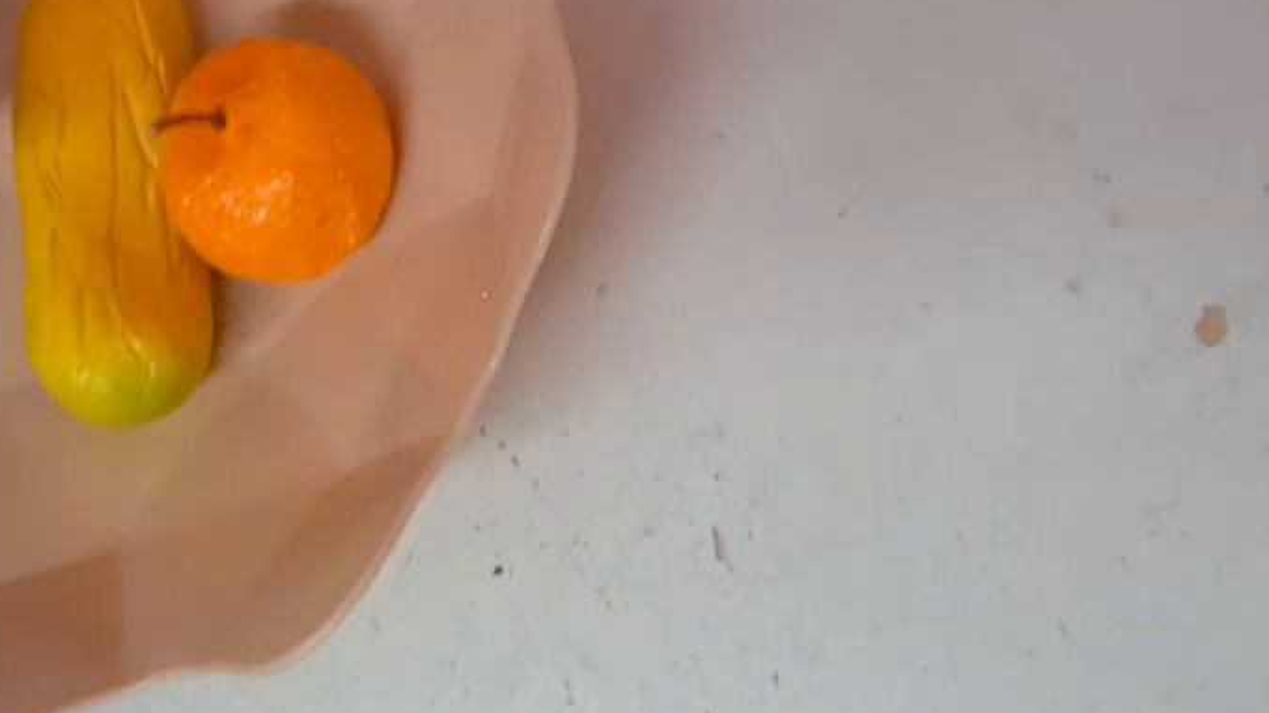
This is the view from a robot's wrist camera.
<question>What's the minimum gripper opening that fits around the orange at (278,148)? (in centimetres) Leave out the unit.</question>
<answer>5.7</answer>
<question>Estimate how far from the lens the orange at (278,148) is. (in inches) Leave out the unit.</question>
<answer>11.5</answer>
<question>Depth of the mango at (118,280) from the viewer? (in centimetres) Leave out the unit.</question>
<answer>31.0</answer>
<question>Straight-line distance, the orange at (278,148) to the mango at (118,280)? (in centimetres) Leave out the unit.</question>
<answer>5.6</answer>
